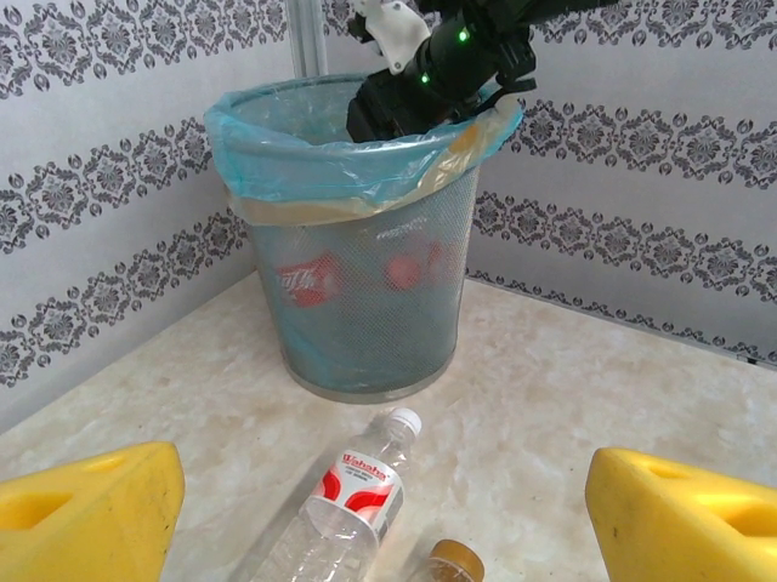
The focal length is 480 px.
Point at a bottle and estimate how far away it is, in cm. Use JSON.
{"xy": [330, 542], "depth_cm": 34.4}
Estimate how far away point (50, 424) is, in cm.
50.5
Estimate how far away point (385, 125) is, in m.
0.421
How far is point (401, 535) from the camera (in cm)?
39.1
